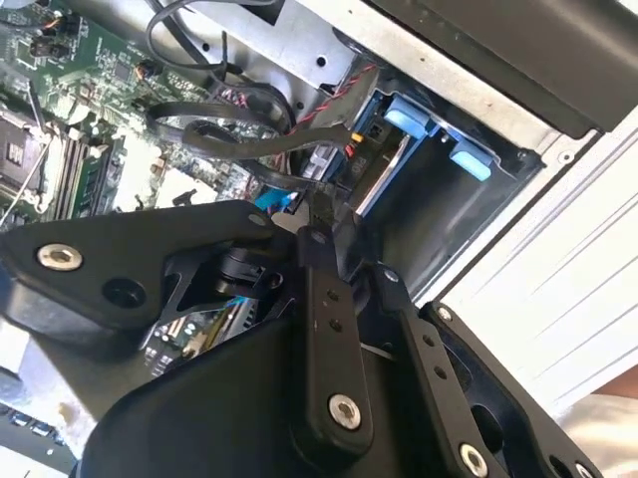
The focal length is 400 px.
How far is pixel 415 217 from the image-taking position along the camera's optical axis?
0.831ft

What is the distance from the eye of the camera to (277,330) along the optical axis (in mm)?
85

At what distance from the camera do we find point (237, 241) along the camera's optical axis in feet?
0.349

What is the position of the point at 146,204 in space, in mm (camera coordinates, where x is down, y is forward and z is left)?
(-31, 355, 156)

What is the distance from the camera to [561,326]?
1.211 feet

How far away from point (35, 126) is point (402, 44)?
33.2 cm

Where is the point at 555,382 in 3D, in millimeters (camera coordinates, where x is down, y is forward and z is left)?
(150, 405, -247)

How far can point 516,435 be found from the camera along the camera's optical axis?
0.088 meters

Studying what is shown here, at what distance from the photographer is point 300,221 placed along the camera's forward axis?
13.6 centimetres

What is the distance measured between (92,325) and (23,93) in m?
0.353

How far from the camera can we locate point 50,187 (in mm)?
360

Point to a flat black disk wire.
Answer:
[214,134]

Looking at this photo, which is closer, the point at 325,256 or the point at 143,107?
the point at 325,256

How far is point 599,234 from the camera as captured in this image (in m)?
0.322

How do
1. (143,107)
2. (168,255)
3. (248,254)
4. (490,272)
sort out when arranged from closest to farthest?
(168,255), (248,254), (143,107), (490,272)

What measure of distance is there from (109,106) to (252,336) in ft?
1.006

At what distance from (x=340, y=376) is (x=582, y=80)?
0.124 m

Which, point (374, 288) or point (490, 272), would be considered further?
point (490, 272)
